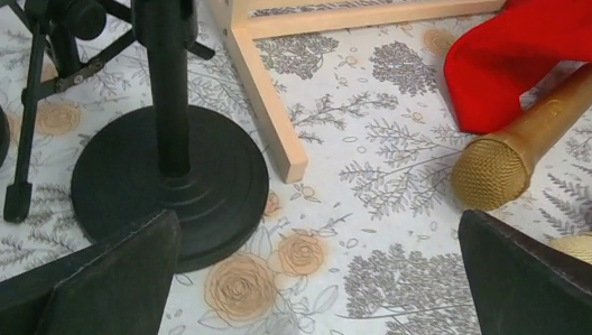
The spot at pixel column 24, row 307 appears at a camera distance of 7.6 cm.
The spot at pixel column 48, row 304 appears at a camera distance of 8.2 cm.
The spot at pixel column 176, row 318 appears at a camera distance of 25.6 cm.
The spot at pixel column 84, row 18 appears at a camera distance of 25.6 cm.
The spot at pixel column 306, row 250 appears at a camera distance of 29.1 cm.
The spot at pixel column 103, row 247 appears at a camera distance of 11.2 cm.
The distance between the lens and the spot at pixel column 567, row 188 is 35.4 cm.
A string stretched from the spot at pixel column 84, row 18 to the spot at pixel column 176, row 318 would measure 16.4 cm.
